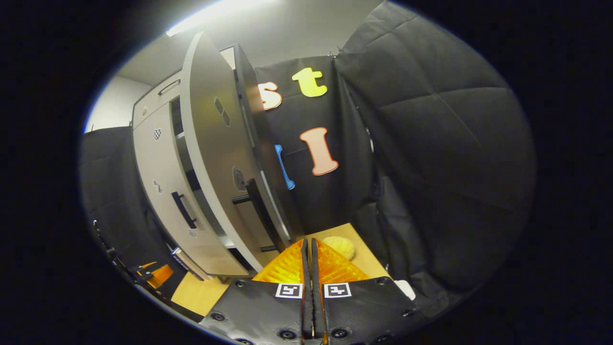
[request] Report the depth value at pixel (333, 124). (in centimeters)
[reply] Its depth is about 87.6 centimeters.
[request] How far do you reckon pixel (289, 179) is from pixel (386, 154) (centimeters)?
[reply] Best guess: 55.5 centimeters.
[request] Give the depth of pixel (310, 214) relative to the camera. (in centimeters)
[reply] It's 92.3 centimeters away.
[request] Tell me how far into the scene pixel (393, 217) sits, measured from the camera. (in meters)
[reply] The depth is 0.813 meters.
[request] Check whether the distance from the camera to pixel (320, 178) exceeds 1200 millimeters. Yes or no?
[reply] no
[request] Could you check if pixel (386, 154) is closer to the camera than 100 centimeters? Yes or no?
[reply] yes
